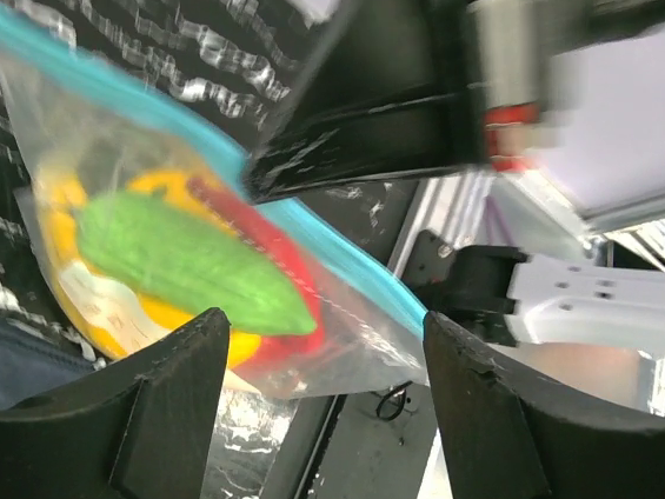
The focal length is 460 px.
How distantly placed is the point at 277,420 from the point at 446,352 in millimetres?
339

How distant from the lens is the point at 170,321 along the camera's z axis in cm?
26.8

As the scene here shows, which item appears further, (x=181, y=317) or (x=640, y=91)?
(x=640, y=91)

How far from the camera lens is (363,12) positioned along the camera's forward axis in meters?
0.130

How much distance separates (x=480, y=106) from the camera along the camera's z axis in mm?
130

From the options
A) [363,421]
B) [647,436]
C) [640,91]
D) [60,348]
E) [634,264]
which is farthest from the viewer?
[634,264]

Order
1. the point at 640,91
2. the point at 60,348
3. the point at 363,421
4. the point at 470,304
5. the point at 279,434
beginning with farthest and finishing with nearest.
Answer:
1. the point at 640,91
2. the point at 363,421
3. the point at 279,434
4. the point at 470,304
5. the point at 60,348

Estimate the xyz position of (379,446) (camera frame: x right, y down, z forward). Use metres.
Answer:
(0.047, 0.199, 0.457)

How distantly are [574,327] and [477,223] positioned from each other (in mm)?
266

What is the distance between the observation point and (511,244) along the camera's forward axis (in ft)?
2.028

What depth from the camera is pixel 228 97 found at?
0.461 m

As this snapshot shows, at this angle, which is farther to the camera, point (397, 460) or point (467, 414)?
point (397, 460)

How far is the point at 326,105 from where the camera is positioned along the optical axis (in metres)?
0.147

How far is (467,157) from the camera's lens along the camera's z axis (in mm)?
141

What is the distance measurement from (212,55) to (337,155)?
0.368 m

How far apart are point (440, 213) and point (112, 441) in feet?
1.745

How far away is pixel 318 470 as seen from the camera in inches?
16.61

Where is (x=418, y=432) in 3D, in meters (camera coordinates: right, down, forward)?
(0.091, 0.194, 0.482)

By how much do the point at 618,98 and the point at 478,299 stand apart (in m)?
0.356

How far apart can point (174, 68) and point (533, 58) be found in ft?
1.305

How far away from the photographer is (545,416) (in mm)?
64

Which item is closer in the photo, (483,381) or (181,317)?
(483,381)

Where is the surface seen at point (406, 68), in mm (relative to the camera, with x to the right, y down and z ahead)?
(22, -54, 137)
